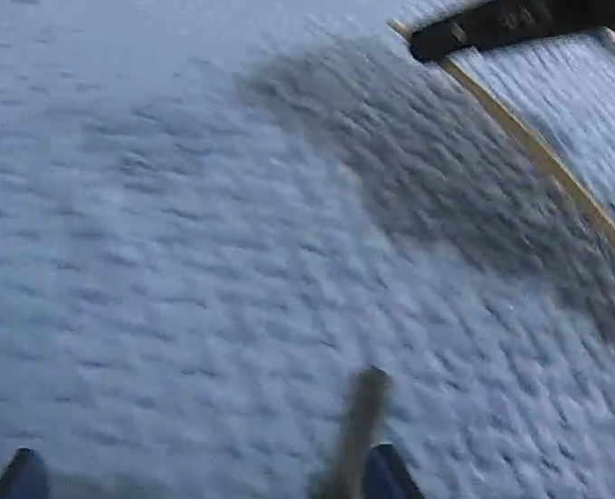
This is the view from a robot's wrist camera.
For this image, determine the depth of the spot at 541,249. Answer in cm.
21 centimetres.

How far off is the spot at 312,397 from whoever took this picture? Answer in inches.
6 inches.

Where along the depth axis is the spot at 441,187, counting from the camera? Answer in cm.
22 centimetres.

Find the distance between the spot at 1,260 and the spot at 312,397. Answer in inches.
4 inches.

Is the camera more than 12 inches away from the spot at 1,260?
No.

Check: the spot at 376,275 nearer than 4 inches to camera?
No.

